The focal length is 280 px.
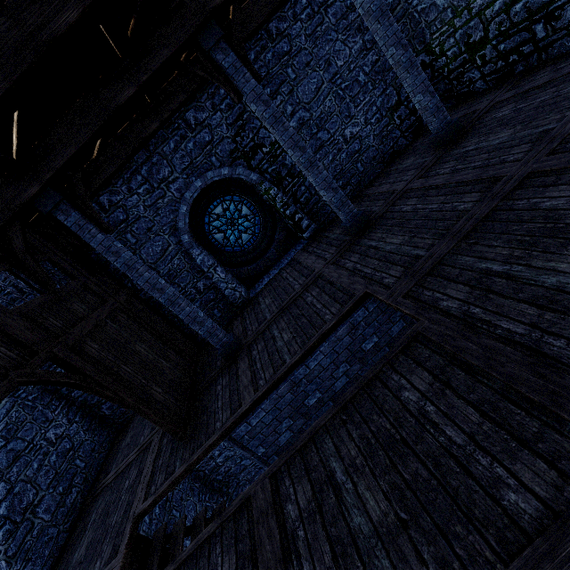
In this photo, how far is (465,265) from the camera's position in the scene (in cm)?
390

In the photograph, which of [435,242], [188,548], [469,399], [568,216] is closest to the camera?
[469,399]

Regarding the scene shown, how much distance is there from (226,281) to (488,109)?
28.1 feet

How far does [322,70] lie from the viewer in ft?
29.0

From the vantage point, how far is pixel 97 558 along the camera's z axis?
5.23m

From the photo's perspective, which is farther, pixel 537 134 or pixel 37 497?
pixel 37 497

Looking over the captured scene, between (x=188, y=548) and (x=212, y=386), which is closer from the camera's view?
(x=188, y=548)

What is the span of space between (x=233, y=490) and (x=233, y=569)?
10.4m

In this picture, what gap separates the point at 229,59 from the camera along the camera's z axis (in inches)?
232

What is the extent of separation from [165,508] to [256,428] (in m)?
6.93

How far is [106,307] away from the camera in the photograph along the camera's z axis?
7.18 meters

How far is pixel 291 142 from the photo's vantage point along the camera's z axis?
257 inches

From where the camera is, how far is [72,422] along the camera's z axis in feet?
29.6

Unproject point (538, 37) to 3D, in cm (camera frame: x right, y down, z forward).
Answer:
(583, -569, 656)

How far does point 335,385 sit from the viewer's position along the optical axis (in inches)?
213

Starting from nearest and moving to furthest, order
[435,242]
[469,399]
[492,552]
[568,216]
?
[492,552], [469,399], [568,216], [435,242]

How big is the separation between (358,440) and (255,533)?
1611 mm

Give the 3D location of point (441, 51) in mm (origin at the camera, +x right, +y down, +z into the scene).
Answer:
(4640, -6941, 8461)

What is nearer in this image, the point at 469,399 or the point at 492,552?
the point at 492,552

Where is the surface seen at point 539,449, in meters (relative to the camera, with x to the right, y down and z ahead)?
(1.85, 1.20, 2.08)

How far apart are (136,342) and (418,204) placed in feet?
24.2

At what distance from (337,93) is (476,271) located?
8.05 meters

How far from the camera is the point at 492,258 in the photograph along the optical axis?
367 cm
